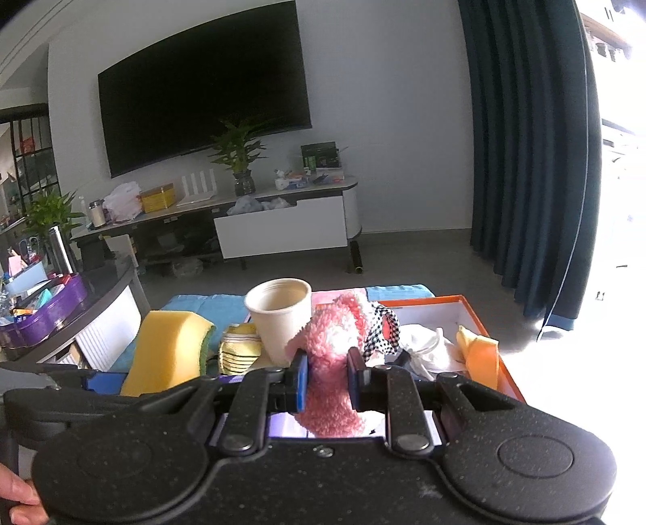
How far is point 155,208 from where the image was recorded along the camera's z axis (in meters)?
1.47

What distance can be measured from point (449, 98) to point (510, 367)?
1.32m

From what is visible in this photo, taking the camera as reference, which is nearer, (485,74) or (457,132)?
(485,74)

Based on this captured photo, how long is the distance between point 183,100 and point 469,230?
1.79 m

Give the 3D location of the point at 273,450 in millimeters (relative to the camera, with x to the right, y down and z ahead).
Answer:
(-11, 35, 55)

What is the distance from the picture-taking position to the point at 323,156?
1420 mm

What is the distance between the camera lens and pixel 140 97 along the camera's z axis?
125.5cm

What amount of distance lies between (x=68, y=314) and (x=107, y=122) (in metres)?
1.59

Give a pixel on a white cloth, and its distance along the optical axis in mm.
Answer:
(424,347), 325 mm

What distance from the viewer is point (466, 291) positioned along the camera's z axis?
1161 millimetres

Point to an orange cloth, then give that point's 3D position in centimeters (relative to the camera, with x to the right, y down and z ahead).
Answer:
(480, 355), at (17.2, 8.1, 29.3)

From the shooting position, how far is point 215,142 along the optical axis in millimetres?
1407

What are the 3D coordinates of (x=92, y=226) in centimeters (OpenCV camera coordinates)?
(-142.4, -34.3, 140.8)

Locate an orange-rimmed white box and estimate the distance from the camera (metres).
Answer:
(427,301), 0.420 metres

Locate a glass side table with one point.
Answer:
[101, 288]

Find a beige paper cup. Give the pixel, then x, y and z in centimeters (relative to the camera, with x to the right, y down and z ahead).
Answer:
(279, 318), at (-5.3, 4.2, 34.2)

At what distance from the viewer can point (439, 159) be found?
56.41 inches

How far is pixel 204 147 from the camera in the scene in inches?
55.79

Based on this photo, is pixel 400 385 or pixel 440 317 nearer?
pixel 400 385

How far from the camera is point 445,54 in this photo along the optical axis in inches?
44.61

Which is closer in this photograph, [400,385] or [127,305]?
[400,385]

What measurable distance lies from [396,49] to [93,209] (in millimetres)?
1920
